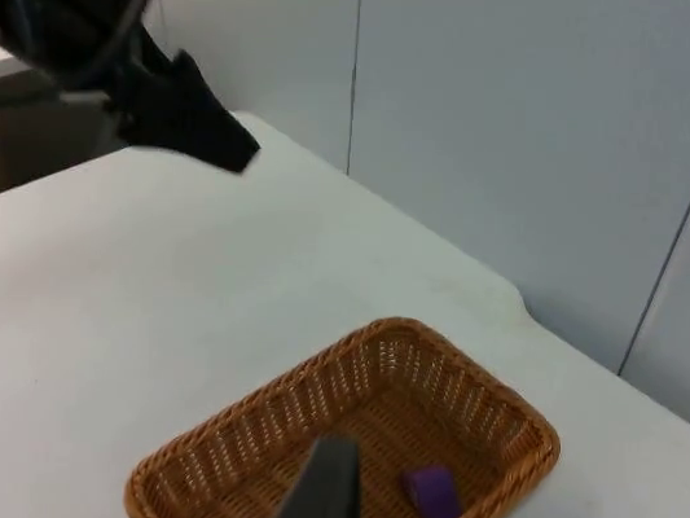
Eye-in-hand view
Depth reading at the basket at pixel x=271, y=456? Roughly is fine. Answer: approx. 25in
is the spot at pixel x=484, y=317 closer than 60in to the camera Answer: yes
How far from the basket at pixel x=271, y=456 is the spot at pixel x=8, y=275? Roughly is fine. Answer: approx. 14in
Range to the spot at pixel x=584, y=491? Roughly is fine. Answer: approx. 26in
